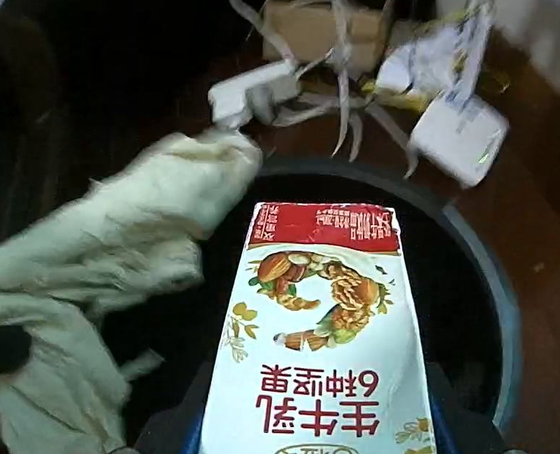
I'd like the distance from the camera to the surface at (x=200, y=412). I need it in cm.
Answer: 9.3 cm.
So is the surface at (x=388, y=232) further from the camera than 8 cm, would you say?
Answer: Yes.
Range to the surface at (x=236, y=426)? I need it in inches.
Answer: 3.5 in.
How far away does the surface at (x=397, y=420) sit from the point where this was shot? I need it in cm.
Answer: 8.8 cm.
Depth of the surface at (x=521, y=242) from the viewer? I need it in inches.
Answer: 19.8 in.
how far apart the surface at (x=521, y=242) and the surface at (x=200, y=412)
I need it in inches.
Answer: 20.6 in.
